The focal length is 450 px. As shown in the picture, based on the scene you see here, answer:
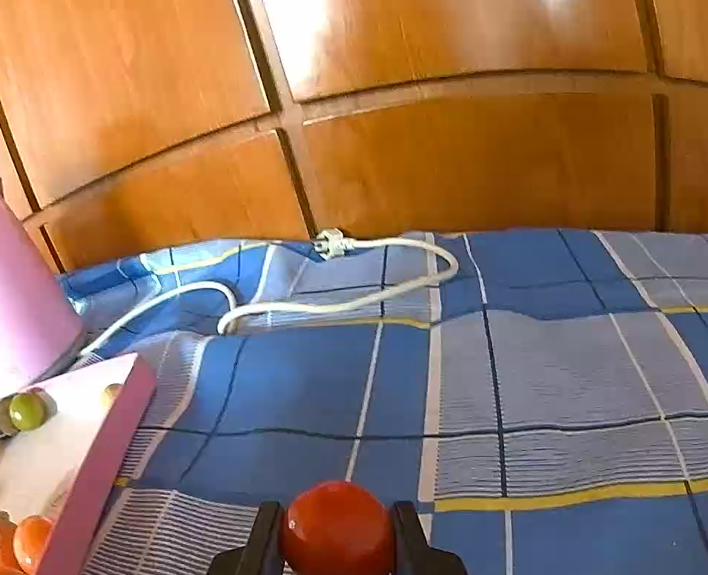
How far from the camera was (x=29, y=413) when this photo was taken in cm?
29.7

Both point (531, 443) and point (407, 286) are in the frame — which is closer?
point (531, 443)

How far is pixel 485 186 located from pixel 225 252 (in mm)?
289

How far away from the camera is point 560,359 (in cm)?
25.7

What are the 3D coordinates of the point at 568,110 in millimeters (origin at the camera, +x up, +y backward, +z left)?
(188, -393, -210)

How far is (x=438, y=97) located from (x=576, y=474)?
1.178 feet

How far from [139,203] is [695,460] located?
1.899 feet

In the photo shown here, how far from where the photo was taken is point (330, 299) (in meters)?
0.361

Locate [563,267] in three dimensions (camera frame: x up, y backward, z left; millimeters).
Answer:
(24, -353, -175)

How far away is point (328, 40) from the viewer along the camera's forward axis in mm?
401

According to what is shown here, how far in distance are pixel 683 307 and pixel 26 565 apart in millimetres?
452

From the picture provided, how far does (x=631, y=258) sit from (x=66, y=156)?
25.16 inches

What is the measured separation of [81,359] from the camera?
40.7cm

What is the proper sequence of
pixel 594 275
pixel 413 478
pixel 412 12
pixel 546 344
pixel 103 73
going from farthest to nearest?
1. pixel 103 73
2. pixel 412 12
3. pixel 594 275
4. pixel 546 344
5. pixel 413 478

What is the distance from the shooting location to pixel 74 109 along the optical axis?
1.490 feet

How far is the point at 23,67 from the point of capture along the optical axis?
1.403 ft

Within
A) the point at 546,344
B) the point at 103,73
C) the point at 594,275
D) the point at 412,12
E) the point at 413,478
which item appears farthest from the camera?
the point at 103,73

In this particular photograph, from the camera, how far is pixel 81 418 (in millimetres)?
298

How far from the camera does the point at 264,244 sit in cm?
48.2

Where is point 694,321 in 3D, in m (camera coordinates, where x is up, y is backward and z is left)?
(-0.008, -0.260, -0.246)

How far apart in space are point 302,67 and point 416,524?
0.431 m

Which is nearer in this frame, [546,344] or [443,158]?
[546,344]
